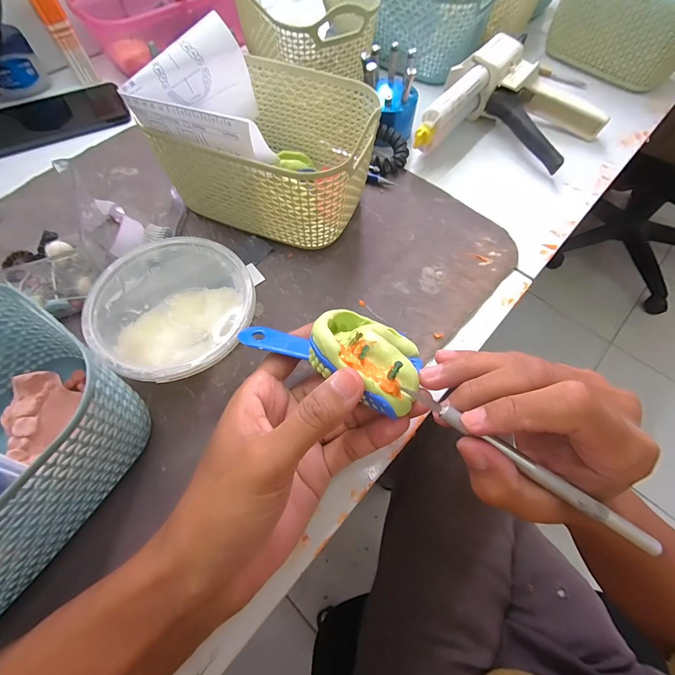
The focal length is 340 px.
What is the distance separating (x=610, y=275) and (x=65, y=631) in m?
1.539

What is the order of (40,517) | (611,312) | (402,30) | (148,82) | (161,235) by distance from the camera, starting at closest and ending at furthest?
(40,517)
(148,82)
(161,235)
(402,30)
(611,312)

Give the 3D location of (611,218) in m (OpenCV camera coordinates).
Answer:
(0.955, -0.413, 1.200)

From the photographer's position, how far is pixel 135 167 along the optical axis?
13.46 inches

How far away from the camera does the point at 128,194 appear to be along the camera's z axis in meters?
0.324

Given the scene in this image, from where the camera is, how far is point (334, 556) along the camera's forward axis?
834 mm

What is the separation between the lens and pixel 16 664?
13.4 centimetres

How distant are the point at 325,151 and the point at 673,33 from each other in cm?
39.1

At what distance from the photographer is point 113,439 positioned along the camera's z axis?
175 mm

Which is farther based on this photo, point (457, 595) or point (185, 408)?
point (457, 595)

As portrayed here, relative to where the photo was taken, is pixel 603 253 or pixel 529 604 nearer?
pixel 529 604

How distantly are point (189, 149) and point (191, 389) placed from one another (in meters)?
0.166

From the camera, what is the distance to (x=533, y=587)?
39.9 cm

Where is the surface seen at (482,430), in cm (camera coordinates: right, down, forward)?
(6.4, 4.1, 15.2)

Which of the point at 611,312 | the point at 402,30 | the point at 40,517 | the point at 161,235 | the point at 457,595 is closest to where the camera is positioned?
the point at 40,517

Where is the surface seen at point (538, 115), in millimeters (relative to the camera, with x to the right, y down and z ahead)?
(222, -246, 382)

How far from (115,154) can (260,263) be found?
0.208 meters

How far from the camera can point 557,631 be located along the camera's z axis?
0.372 meters

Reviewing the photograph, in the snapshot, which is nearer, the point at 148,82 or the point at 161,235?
the point at 148,82

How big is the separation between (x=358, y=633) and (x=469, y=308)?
0.408m

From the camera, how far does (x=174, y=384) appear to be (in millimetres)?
239

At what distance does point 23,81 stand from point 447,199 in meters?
0.479

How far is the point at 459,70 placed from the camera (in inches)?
14.06
